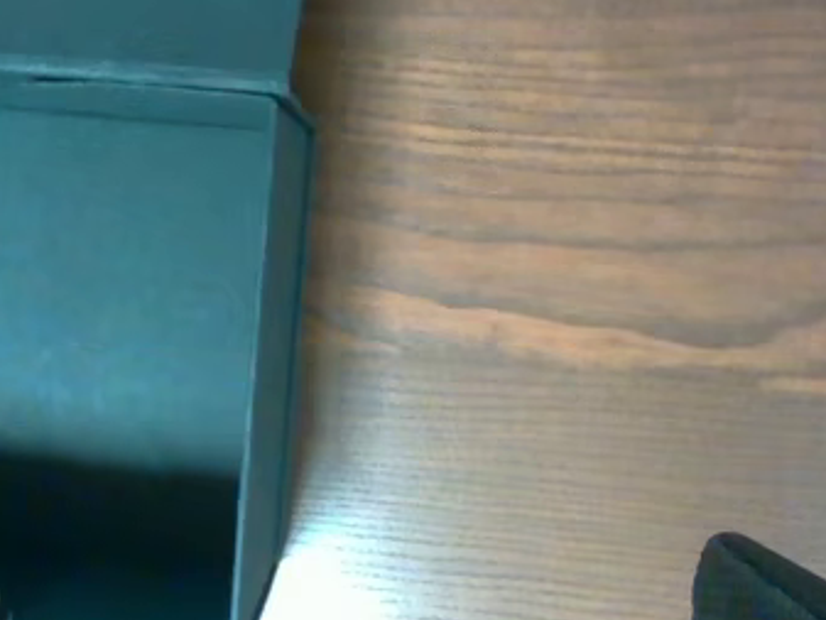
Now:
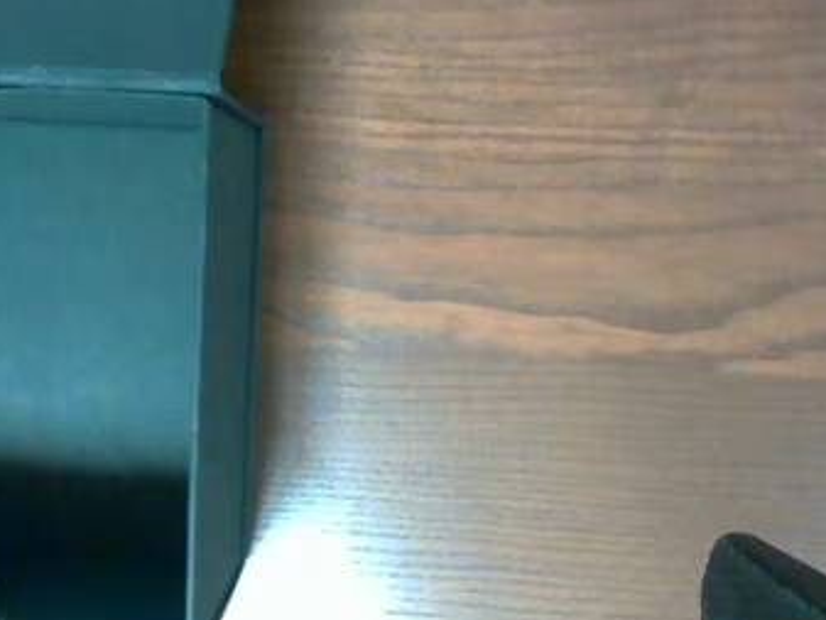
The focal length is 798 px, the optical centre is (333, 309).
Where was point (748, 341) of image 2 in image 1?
[792, 359]
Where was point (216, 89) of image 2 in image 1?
[285, 90]
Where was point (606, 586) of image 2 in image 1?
[641, 600]
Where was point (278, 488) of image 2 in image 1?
[314, 491]
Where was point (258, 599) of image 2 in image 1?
[290, 601]
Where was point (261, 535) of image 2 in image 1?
[295, 538]
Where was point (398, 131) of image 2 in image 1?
[449, 137]
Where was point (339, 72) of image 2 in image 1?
[392, 77]
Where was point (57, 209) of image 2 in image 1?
[104, 204]
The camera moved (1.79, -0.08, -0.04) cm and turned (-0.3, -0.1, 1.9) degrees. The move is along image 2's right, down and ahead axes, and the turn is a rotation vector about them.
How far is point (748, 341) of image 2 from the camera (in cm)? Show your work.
Match in image 1: (792, 359)
Lens distortion: small
With the camera's turn undone = (792, 359) rotated by (0.3, 0.1, -1.9) degrees = (795, 340)
Disparity in x = 795 - 748 = 47 px
Pixels from centre = 795 - 333 = 462 px
Depth = (focal length * move right - pixels from centre * move ahead) / disparity = (798 * 1.79 - 462 * (-0.04)) / 47 = (1428.42 - (-18.48)) / 47 = 1446.9 / 47 = 30.8 cm
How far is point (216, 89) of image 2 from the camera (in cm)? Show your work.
Match in image 1: (285, 90)
Lens distortion: small
With the camera's turn undone = (285, 90) rotated by (0.3, 0.1, -1.9) degrees = (279, 87)
Disparity in x = 279 - 216 = 63 px
Pixels from centre = 279 - 333 = -54 px
Depth = (focal length * move right - pixels from centre * move ahead) / disparity = (798 * 1.79 - (-54) * (-0.04)) / 63 = (1428.42 - 2.16) / 63 = 1426.26 / 63 = 22.6 cm
